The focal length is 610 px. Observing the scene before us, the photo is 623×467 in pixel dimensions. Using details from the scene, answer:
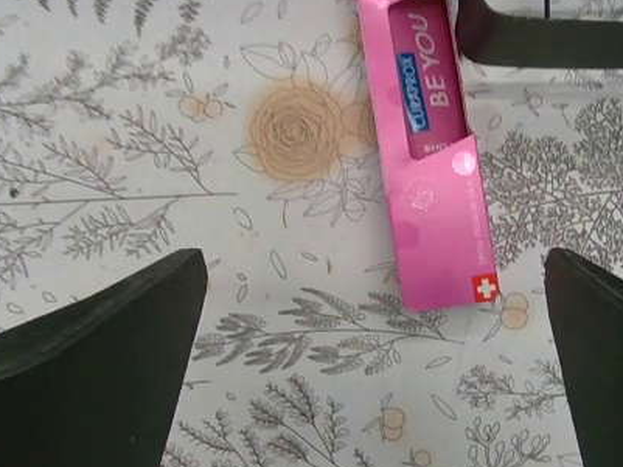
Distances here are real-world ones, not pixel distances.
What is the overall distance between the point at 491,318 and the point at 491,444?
5.2 cm

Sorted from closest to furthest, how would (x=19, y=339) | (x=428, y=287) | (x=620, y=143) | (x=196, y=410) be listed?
(x=19, y=339) → (x=428, y=287) → (x=620, y=143) → (x=196, y=410)

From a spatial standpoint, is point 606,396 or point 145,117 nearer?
point 606,396

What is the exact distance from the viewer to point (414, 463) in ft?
0.843

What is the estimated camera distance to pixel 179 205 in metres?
0.269

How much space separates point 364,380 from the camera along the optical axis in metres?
0.259

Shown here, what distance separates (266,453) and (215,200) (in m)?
0.108

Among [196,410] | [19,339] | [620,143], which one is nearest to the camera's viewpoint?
[19,339]

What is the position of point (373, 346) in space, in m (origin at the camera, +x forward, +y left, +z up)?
(0.259, -0.027, -0.047)

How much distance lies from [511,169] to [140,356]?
0.184 metres

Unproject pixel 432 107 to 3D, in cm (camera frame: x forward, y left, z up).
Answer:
(22.9, -4.7, 4.9)

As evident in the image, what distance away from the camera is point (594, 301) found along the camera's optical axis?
11.2 centimetres

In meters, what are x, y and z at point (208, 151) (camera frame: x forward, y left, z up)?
(0.267, 0.043, 0.036)

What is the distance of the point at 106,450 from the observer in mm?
105

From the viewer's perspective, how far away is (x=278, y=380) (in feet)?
0.865

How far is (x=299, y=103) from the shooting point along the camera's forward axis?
0.862 ft

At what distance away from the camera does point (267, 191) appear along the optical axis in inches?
10.41

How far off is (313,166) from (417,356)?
0.091 meters

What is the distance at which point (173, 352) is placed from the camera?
0.134 metres

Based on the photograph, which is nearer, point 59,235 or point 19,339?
point 19,339

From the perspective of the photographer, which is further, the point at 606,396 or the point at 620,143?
the point at 620,143

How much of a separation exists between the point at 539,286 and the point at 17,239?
0.224 meters

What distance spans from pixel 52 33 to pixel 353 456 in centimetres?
22.5
